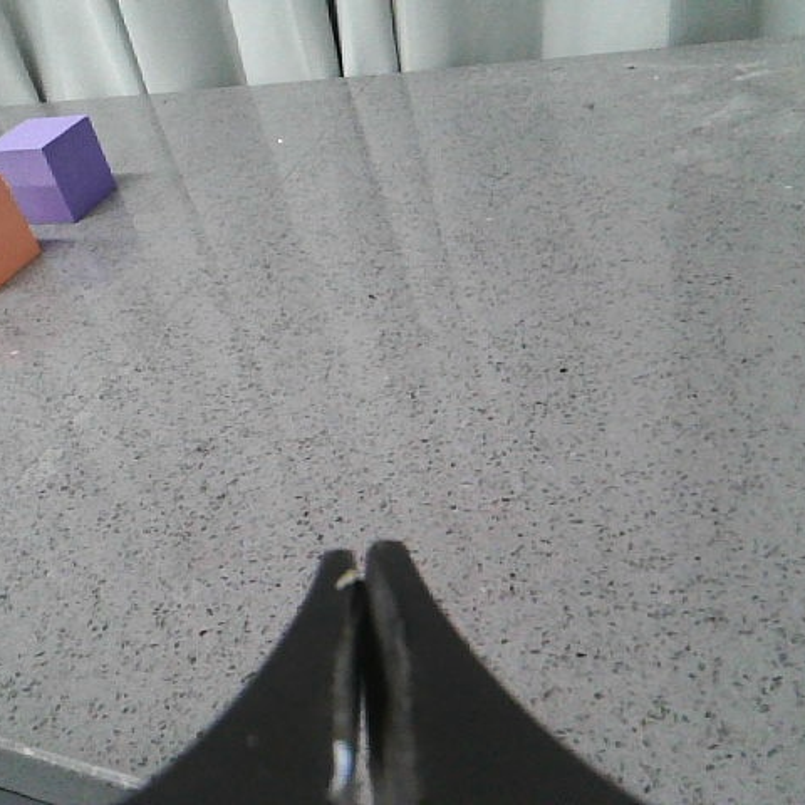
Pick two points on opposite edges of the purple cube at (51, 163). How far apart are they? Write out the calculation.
True span: about 9.0 cm
Edges: (24, 121), (85, 213)
Span in pixels = sqrt((85 - 24)^2 + (213 - 121)^2) = 110 px
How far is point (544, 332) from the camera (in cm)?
38.6
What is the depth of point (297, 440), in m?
0.37
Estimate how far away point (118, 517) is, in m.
0.35
